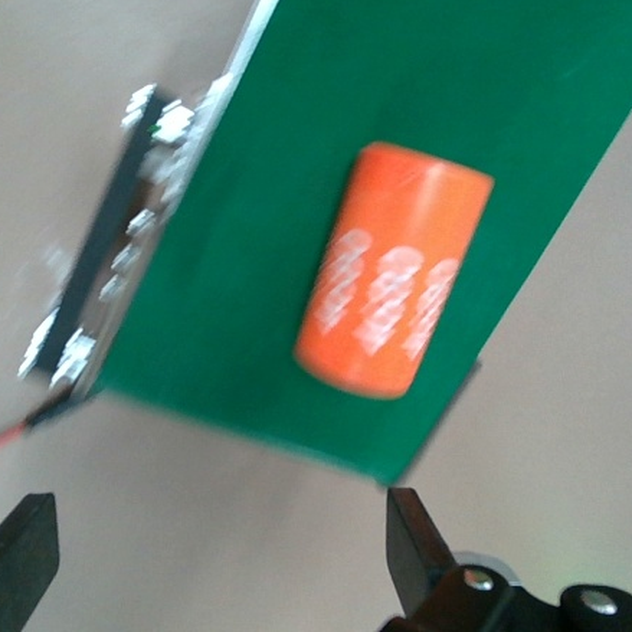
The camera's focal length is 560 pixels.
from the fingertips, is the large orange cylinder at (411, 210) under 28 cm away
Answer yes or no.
Yes.
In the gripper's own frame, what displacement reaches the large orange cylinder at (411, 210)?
Right 6.2 cm, up 8.8 cm, forward 3.6 cm.
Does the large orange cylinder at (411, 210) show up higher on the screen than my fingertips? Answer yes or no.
Yes.
